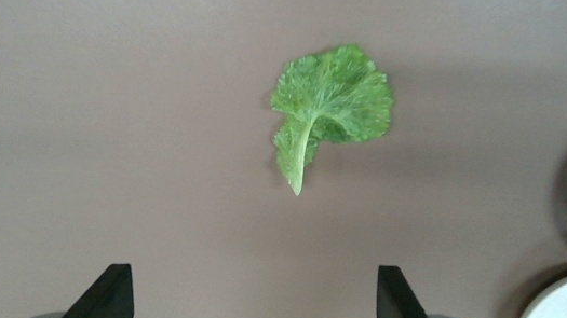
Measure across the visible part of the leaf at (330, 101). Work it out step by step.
Actual size ≈ 14.2 cm
Opposite edges: (273, 142), (377, 69)
Apparent size = √((377 − 273)² + (142 − 69)²) = 127 px
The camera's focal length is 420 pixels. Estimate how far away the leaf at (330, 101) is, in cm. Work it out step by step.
Depth = focal length × actual size ÷ apparent size = 420 × 14.2 ÷ 127 = 47.0 cm
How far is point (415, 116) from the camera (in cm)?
48.2
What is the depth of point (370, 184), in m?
0.50
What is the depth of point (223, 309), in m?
0.54
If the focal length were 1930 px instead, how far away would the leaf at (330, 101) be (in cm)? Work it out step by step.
Depth = focal length × actual size ÷ apparent size = 1930 × 14.2 ÷ 127 = 215.8 cm
